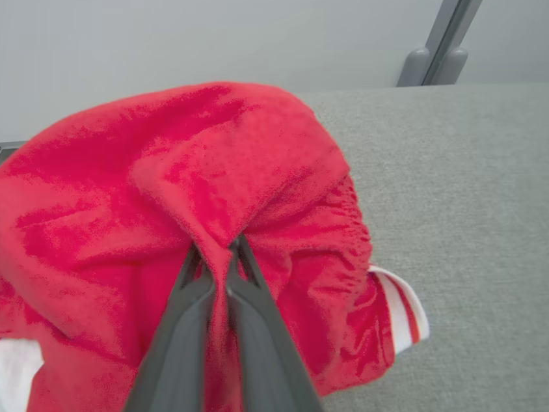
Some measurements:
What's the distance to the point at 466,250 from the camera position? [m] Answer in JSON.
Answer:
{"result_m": 0.214}
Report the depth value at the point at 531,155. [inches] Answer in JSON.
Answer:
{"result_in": 11.1}
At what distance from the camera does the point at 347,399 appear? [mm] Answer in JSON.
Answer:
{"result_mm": 155}
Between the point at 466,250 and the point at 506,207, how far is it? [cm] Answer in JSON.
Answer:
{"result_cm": 5.5}
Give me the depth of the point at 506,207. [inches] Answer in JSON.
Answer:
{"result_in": 9.4}
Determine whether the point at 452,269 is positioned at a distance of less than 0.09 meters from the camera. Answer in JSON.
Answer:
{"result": false}
